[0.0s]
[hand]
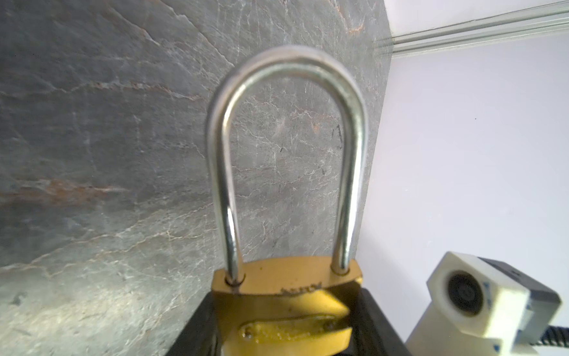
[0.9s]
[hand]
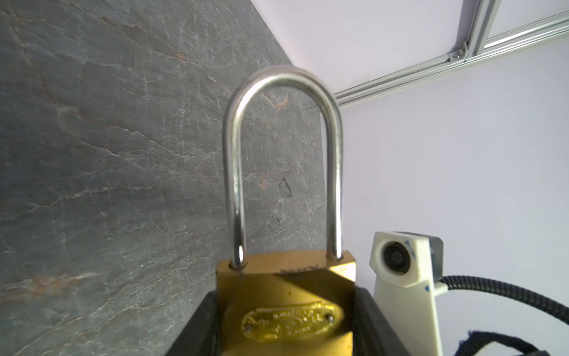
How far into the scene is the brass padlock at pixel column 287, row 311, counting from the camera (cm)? 8.1 centimetres, roughly.
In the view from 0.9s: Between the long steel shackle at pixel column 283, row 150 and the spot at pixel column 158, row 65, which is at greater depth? That's the long steel shackle at pixel column 283, row 150.
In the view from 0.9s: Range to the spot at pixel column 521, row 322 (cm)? Close to 43.4 centimetres.
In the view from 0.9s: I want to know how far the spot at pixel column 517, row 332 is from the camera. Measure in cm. That's 43.5 centimetres.
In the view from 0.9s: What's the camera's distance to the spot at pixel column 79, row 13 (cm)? I'd say 15.7 centimetres.
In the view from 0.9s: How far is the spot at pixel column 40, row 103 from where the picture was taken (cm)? I'd say 13.2 centimetres.
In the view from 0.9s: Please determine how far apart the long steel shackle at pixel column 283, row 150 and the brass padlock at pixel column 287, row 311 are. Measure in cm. The distance is about 34.6 centimetres.
